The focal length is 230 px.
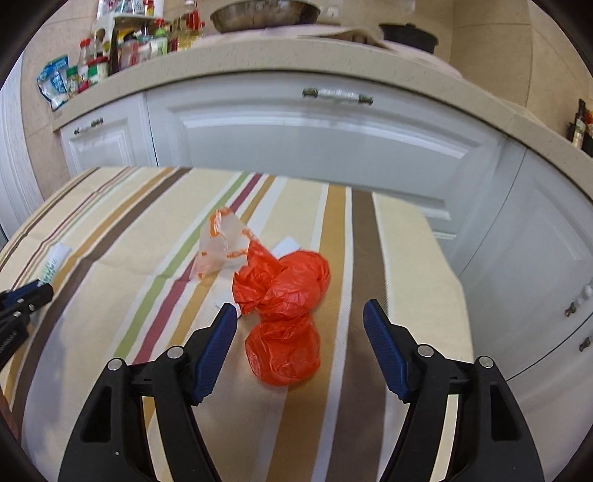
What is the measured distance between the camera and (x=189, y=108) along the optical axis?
34.7 centimetres

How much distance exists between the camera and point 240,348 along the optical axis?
135 millimetres

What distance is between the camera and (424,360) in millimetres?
67

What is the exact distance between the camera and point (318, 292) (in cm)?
13.3

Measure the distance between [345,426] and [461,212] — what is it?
22.72 inches

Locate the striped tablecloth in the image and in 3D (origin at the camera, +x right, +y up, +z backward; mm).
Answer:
(389, 259), at (85, -10, -205)

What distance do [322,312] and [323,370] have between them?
4.4 centimetres

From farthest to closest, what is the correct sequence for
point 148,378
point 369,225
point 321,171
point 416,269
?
point 321,171 → point 369,225 → point 416,269 → point 148,378

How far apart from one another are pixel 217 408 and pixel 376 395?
3.80 inches

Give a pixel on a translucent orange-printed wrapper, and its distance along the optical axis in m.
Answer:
(219, 248), 0.151 m

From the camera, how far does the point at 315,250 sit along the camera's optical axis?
20.8 centimetres

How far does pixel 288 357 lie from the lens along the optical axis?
0.101 meters

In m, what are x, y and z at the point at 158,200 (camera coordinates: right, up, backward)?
(-0.191, 0.066, -0.262)

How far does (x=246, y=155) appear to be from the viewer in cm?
41.9

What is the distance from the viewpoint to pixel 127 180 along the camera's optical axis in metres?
0.313

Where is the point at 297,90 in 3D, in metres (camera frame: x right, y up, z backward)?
(-0.004, 0.273, -0.325)

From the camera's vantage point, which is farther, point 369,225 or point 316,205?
point 316,205

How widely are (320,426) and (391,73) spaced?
454mm

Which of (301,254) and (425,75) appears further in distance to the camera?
(425,75)
